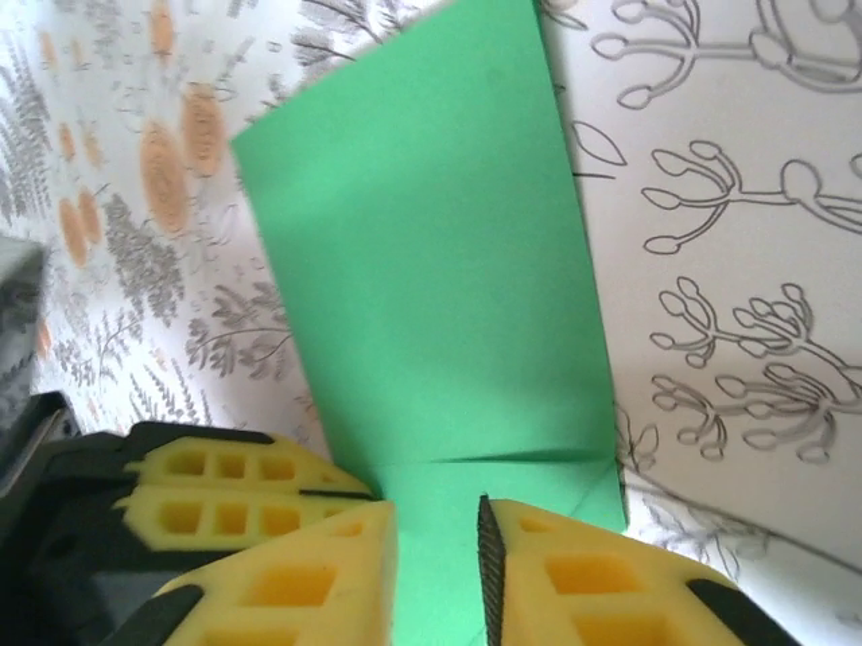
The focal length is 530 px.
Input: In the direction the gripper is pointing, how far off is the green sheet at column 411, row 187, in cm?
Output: Estimated 4.8 centimetres.
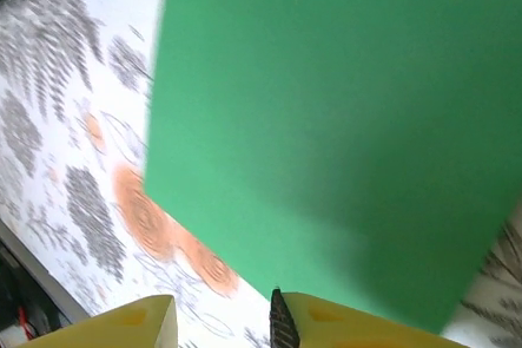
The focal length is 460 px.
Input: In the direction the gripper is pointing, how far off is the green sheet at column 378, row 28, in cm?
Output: Estimated 1.5 centimetres.
